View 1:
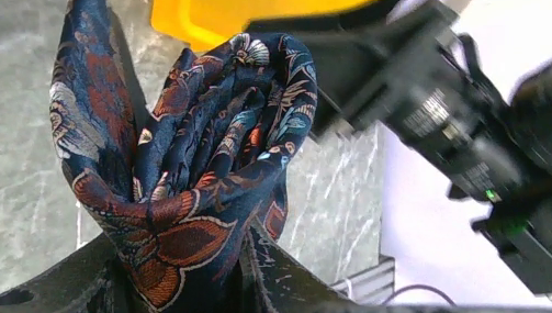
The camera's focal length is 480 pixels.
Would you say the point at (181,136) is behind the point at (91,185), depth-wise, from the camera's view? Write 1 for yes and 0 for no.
1

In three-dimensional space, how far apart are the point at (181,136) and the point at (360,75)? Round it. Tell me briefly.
~7 in

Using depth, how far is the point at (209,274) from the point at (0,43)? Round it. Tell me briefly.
About 13 in apart.

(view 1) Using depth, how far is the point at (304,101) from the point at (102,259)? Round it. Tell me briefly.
Straight line: 2 in.

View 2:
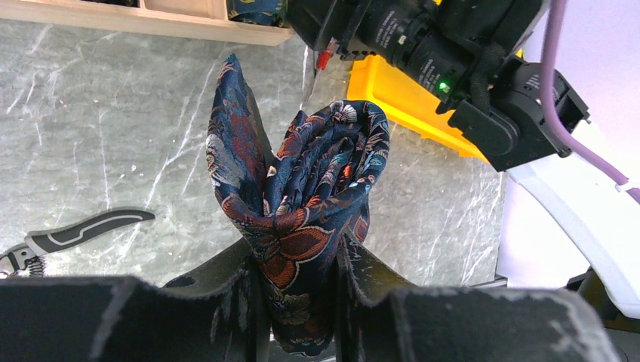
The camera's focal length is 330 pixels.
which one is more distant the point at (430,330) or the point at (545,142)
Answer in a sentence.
The more distant is the point at (545,142).

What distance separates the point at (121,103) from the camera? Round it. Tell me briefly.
Roughly 13 in from the viewpoint.

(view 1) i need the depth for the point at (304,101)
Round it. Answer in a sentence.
The depth is 5 in.

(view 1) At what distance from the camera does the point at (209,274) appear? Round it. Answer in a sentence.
It's 4 in away.

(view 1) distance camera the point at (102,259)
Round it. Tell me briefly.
Around 4 in.

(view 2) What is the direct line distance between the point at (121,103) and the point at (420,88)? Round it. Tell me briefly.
Just about 18 in.

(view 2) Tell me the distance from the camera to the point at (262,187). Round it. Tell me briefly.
5 in, roughly.

